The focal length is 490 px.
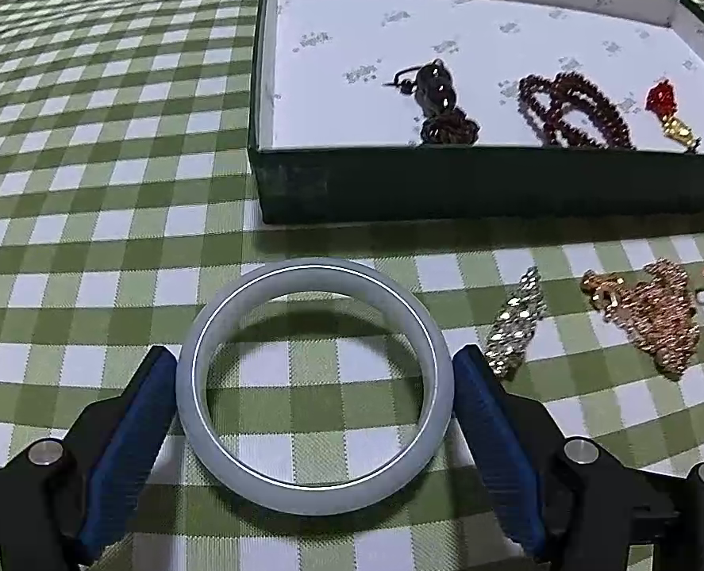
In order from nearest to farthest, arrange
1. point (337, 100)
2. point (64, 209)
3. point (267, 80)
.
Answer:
point (64, 209), point (267, 80), point (337, 100)

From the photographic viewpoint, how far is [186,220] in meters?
0.17

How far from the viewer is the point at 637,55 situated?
266 millimetres

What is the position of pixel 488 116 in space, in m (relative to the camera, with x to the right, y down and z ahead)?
(0.064, -0.076, 0.210)

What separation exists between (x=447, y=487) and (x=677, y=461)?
8.0cm

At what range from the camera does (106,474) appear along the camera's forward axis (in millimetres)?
73

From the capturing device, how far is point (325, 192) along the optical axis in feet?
0.51

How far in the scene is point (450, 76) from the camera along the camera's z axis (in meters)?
0.21

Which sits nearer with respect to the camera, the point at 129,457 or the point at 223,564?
the point at 129,457

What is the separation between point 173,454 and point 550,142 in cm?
18.7

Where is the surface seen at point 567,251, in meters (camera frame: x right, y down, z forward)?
(0.080, -0.011, 0.170)

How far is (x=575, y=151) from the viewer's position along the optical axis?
147 millimetres

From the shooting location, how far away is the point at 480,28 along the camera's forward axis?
0.857 feet

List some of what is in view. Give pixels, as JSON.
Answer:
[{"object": "jade bangle", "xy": [313, 385]}]

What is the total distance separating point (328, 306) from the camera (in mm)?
153

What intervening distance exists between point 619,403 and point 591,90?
0.16 m

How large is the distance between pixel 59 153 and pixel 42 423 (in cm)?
12.7
